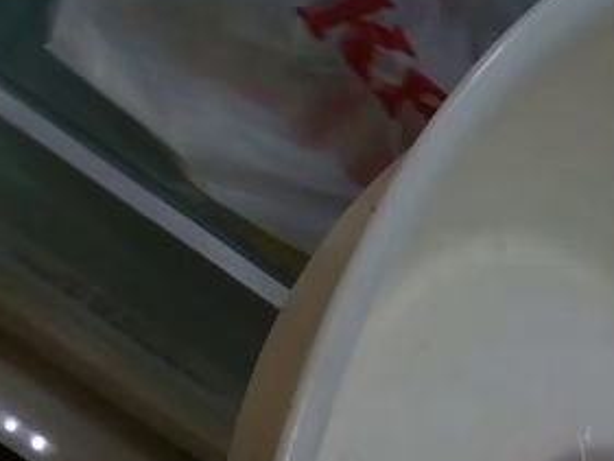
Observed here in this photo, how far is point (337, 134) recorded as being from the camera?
14.68 inches

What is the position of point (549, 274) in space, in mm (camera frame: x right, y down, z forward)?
(37, 7, 143)

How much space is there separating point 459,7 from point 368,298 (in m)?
0.292

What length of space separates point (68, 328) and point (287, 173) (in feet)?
0.815

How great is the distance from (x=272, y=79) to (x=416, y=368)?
0.248 m

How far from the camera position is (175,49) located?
365 millimetres

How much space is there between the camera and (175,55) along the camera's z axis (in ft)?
1.201

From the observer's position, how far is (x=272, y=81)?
363 mm

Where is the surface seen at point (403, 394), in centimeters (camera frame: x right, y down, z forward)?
(1.4, 2.4, 12.8)

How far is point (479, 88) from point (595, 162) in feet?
0.210

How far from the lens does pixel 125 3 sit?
36.1 centimetres

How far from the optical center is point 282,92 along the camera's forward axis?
365 millimetres

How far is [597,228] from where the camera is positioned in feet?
0.473

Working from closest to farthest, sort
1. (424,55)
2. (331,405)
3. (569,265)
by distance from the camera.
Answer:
(331,405) < (569,265) < (424,55)

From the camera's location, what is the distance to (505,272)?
0.139 meters

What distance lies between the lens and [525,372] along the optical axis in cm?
14.2

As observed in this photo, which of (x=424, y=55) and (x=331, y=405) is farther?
(x=424, y=55)

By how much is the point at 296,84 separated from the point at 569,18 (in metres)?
0.282

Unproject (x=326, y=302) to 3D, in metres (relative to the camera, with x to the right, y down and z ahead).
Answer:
(0.002, 0.006, 0.074)

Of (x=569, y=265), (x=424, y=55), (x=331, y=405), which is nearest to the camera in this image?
(x=331, y=405)

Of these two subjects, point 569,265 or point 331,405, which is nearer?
point 331,405
